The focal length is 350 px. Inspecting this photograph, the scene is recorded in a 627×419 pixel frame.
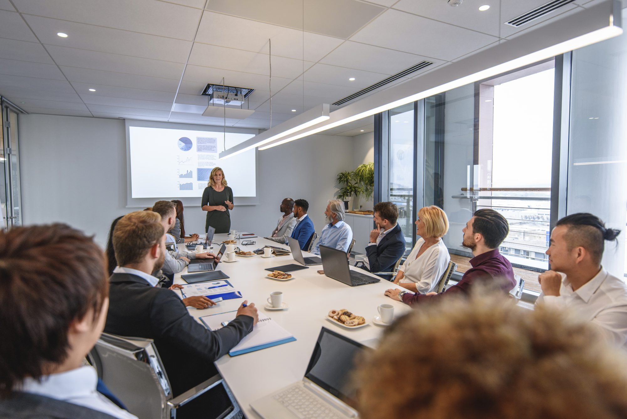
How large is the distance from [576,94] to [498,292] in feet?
12.3

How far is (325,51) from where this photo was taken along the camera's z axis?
11.7 ft

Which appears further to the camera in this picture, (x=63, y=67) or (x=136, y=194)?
(x=136, y=194)

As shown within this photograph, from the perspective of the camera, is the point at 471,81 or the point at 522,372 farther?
the point at 471,81

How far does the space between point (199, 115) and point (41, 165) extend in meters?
2.99

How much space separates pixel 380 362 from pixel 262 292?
79.8 inches

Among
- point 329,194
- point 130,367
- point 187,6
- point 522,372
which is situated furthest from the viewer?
point 329,194

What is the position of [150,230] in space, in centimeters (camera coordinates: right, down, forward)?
(-72, 9, 153)

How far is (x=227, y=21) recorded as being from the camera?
2928 millimetres

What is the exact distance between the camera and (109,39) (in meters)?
3.22

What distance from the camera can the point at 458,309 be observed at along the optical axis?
0.36 meters

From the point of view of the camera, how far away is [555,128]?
3371 millimetres

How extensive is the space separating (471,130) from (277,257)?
2910 mm

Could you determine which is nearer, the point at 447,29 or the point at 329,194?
the point at 447,29

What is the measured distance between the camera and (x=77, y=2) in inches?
102

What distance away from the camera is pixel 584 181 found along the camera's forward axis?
3.18 m

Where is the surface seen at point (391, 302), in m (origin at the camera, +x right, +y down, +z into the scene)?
(0.47, 0.57, 2.10)

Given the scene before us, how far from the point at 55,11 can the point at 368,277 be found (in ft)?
10.6

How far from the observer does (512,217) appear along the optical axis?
399 cm

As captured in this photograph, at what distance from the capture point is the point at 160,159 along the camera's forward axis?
23.1 ft

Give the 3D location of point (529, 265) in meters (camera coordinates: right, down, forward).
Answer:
(2.48, 0.64, 3.97)

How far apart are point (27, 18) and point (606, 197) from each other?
16.8ft

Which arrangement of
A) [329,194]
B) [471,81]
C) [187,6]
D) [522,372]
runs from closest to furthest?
1. [522,372]
2. [471,81]
3. [187,6]
4. [329,194]
